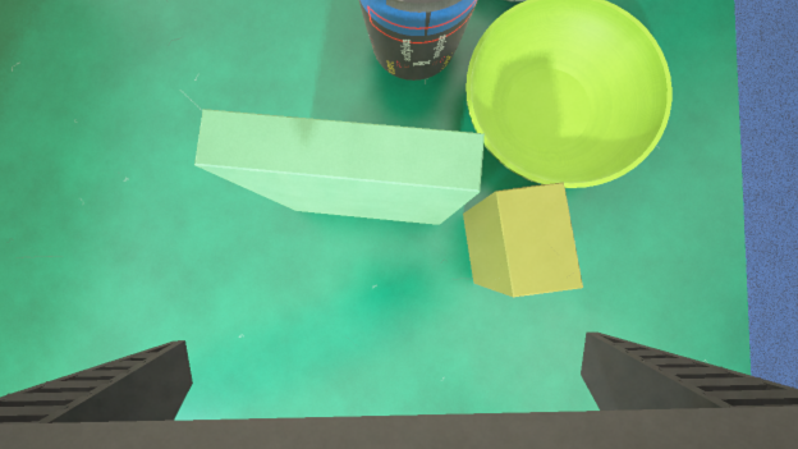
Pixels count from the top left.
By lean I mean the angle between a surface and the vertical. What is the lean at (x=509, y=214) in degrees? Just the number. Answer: 90
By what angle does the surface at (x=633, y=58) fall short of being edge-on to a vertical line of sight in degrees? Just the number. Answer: 39
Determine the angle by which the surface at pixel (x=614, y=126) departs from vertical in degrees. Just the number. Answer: 54
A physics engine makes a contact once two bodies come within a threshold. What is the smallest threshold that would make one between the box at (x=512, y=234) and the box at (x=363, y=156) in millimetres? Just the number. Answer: 20
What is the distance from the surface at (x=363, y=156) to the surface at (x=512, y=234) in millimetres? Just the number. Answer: 103
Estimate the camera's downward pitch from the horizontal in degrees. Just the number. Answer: 85
